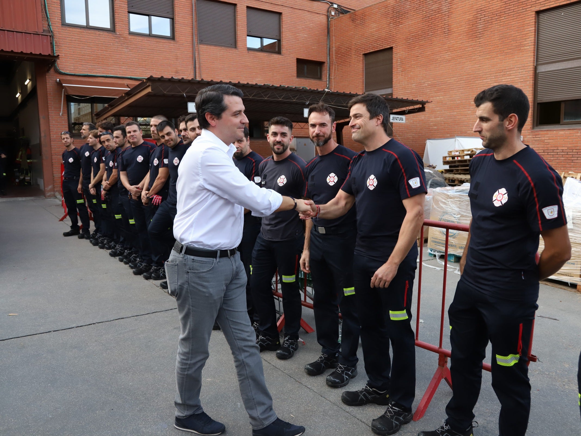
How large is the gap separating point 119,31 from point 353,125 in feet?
54.8

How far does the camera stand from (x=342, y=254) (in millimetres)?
3543

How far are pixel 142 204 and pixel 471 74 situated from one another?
14.2 m

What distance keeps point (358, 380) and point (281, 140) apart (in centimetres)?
222

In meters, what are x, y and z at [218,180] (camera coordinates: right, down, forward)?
(-0.43, -0.22, 2.64)

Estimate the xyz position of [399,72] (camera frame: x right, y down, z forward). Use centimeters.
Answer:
(479, -639, 1923)

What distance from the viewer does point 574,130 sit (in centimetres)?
1352

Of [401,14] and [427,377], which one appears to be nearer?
[427,377]

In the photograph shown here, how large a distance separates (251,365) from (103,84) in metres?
16.1

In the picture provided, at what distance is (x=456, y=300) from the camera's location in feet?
8.57

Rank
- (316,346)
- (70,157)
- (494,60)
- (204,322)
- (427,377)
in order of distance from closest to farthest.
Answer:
(204,322) < (427,377) < (316,346) < (70,157) < (494,60)

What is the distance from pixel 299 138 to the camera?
69.9 feet

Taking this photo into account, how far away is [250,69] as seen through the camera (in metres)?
20.1

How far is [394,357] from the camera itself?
2977 millimetres

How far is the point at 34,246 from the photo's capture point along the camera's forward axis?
8.83 m

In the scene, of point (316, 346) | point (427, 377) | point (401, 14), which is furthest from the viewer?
point (401, 14)

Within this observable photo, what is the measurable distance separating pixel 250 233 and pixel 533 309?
2.94 m

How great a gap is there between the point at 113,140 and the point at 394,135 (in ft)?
46.6

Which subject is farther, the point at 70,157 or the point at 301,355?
the point at 70,157

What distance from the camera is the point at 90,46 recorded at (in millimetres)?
16278

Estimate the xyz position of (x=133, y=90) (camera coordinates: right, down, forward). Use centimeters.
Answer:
(-450, -365, 1282)

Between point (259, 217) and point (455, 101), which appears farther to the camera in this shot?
point (455, 101)

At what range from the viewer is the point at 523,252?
2.30 m
